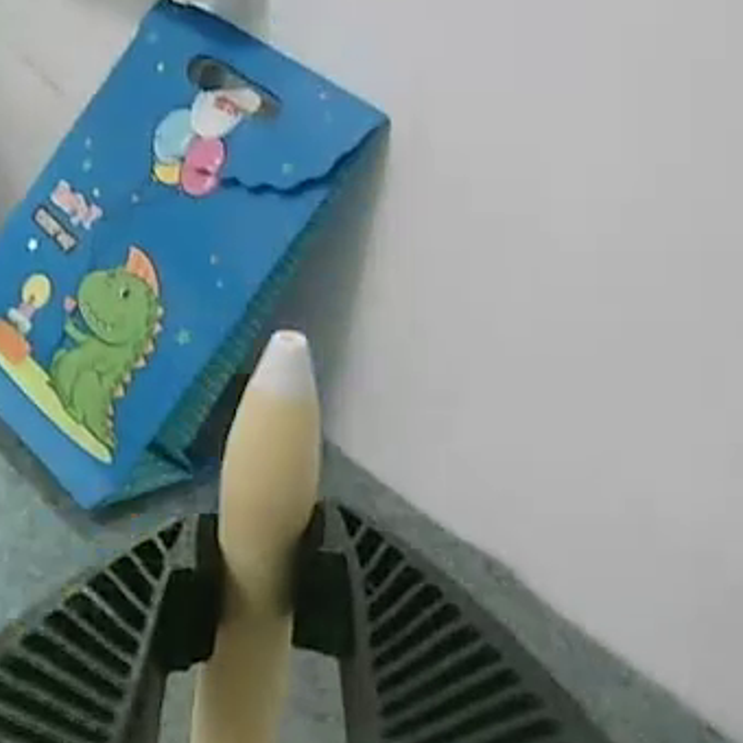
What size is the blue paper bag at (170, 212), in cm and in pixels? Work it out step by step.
True span: about 26.3 cm
Edges: (33, 449), (268, 45)
Span in pixels = sqrt((268 - 33)^2 + (449 - 45)^2) = 467 px
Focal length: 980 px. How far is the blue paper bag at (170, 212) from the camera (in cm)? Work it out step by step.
Distance from the camera = focal length * true span / span in pixels = 980 * 26.3 / 467 = 55.2 cm
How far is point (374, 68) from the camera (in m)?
0.51
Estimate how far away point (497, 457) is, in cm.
52.6
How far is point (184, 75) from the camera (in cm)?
57.8
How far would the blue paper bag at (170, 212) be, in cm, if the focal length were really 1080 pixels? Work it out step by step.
Distance from the camera = focal length * true span / span in pixels = 1080 * 26.3 / 467 = 60.8 cm
